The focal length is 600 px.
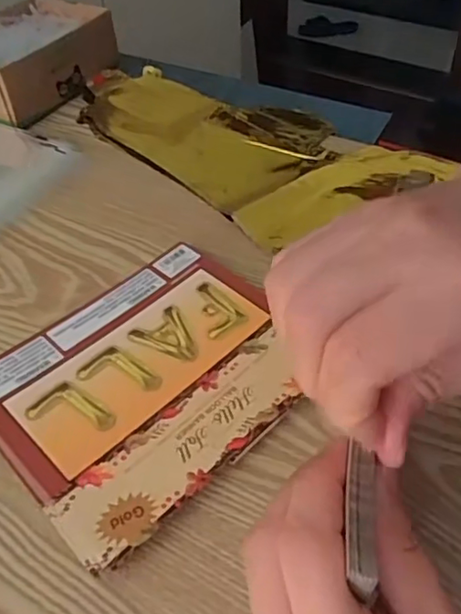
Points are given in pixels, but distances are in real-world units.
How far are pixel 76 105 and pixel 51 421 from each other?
43.3 cm

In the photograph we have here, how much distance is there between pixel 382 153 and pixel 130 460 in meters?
0.390

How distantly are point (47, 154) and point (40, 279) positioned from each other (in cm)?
17.1

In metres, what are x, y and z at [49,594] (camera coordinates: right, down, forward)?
(-0.092, 0.143, 0.325)

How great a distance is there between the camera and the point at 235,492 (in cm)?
35.7

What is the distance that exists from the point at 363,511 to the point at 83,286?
0.351 metres

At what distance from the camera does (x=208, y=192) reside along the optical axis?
555 millimetres

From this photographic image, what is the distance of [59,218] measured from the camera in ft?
1.763

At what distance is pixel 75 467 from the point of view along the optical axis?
0.354 meters

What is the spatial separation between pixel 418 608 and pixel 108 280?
352mm

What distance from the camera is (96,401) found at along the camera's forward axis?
386mm

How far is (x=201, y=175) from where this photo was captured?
56.6cm

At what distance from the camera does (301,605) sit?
0.547 feet

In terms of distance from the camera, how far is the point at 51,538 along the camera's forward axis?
1.129 feet

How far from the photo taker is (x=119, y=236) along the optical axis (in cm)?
52.0

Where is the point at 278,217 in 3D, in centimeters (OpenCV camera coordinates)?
(4.2, -8.2, 51.5)

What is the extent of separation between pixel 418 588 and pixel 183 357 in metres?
0.246

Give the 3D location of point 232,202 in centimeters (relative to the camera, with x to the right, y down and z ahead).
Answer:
(0.1, -10.2, 54.8)
